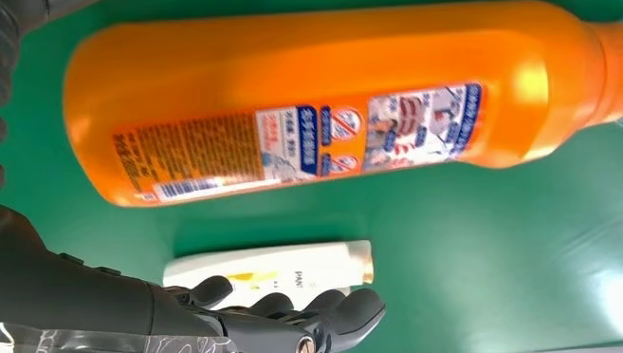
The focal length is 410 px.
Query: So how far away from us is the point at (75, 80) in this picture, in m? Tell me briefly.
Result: Along the camera's viewing axis, the point at (75, 80) is 0.150 metres out.
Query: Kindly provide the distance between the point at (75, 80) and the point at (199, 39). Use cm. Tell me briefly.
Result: The distance of the point at (75, 80) from the point at (199, 39) is about 5.0 centimetres.
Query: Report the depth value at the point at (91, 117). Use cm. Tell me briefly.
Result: In this image, the depth of the point at (91, 117) is roughly 15.1 centimetres.
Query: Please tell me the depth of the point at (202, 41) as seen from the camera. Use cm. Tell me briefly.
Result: The point at (202, 41) sits 15.6 centimetres from the camera.
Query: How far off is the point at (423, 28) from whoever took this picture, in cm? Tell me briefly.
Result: From the viewpoint of this photo, the point at (423, 28) is 16.4 centimetres away.
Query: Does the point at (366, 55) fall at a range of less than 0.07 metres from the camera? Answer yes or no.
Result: No
